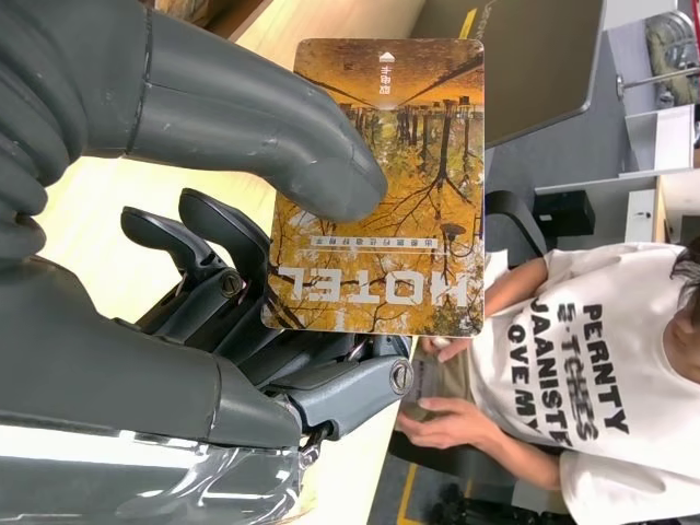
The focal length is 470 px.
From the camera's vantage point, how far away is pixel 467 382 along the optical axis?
2.962ft

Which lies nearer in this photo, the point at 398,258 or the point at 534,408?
the point at 398,258

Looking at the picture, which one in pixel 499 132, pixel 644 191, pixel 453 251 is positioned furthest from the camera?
pixel 644 191

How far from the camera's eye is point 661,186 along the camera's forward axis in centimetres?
263.6

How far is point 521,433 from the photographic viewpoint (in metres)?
0.843

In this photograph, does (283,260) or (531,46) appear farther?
(531,46)

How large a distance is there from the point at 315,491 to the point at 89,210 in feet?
1.023

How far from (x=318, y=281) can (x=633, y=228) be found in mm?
2959

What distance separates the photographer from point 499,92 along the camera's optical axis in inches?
14.56

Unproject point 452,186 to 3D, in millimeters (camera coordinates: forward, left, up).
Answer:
(121, -27, 20)

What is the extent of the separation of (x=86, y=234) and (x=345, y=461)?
0.319m

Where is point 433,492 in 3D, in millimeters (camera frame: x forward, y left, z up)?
(2045, -370, -1016)

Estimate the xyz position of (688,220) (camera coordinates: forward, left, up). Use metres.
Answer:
(2.746, -2.047, 0.255)

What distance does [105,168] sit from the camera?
324mm

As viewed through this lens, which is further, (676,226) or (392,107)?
(676,226)

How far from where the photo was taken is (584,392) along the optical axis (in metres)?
0.762

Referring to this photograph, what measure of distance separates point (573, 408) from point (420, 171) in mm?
780

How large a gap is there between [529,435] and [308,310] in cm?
83.4

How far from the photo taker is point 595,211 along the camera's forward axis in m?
2.888

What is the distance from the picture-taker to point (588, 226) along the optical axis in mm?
2904

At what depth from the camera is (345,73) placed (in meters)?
0.131

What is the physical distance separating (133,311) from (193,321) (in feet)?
0.698

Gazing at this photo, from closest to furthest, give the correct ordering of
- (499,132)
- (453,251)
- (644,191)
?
1. (453,251)
2. (499,132)
3. (644,191)
